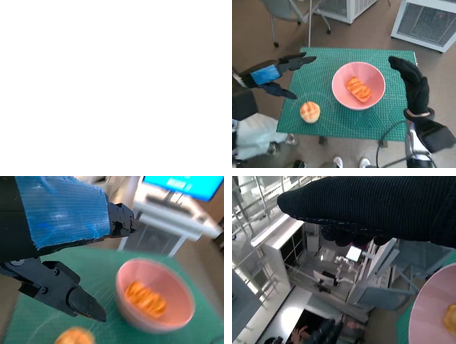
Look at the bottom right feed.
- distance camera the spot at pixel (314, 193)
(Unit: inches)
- 2.9 in
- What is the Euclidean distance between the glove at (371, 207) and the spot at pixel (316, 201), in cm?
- 3.0 cm
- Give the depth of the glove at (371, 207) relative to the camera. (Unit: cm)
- 6.7 cm
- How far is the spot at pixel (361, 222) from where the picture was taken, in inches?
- 2.8 in
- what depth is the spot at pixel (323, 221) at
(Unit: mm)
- 80 mm
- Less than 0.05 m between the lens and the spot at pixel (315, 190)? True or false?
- false
